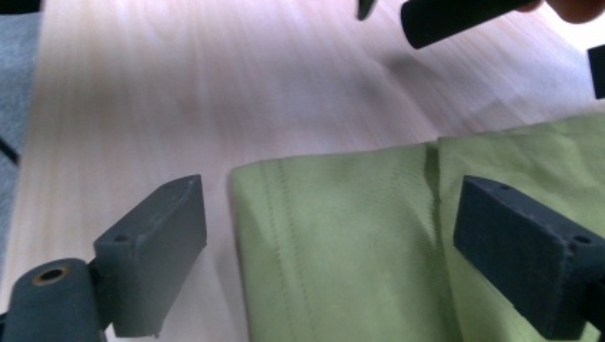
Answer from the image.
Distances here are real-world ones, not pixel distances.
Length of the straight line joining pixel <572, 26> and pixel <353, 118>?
0.161 metres
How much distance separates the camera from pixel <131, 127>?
0.138 metres
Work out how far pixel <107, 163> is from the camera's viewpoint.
0.128 metres
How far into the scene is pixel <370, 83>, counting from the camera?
0.159 metres
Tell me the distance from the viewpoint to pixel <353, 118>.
0.146 metres
